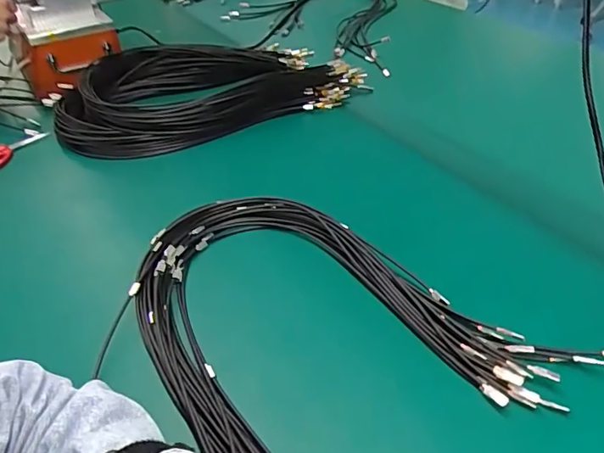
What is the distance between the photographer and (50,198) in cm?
72.2

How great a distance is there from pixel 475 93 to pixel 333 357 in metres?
0.807

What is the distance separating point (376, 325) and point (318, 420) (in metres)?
0.110

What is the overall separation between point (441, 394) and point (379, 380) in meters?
0.062

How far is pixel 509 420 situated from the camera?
415 millimetres

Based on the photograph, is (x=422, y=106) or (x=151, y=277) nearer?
(x=151, y=277)

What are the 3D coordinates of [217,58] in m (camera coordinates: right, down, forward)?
(-0.164, -0.327, 0.964)

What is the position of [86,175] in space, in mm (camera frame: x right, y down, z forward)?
(-328, -78, 757)

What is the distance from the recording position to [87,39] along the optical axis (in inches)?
36.75

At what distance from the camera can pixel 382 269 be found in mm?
529

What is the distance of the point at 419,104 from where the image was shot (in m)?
1.083

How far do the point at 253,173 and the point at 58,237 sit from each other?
32.0 centimetres

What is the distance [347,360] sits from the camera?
20.15 inches

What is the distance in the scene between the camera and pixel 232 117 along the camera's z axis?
2.739 ft

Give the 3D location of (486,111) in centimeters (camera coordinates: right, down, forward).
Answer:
(41.0, -25.5, 110.2)

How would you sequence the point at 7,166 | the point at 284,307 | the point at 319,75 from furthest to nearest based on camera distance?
the point at 319,75
the point at 7,166
the point at 284,307

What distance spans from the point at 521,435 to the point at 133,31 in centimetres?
109.9

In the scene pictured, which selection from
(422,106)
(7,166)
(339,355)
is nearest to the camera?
(339,355)

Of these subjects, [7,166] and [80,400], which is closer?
[80,400]

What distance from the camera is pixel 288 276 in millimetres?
584

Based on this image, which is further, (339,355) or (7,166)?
(7,166)

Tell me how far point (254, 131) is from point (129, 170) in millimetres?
216

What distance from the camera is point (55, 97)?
0.893m
